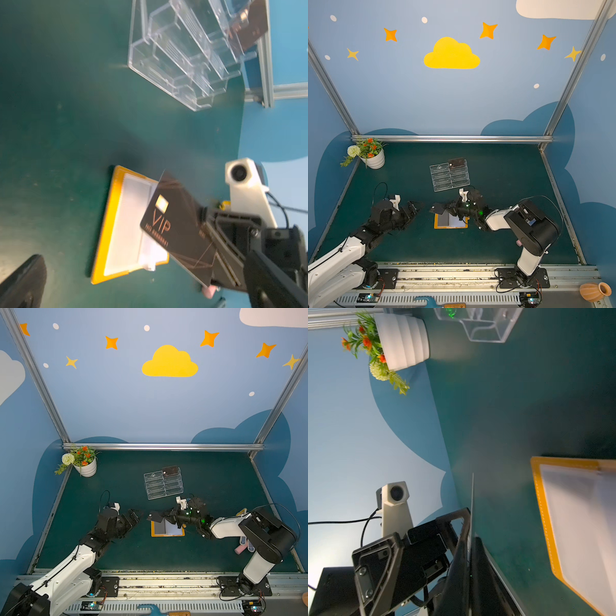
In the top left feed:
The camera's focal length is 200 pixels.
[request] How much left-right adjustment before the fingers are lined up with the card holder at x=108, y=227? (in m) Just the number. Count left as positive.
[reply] +0.031
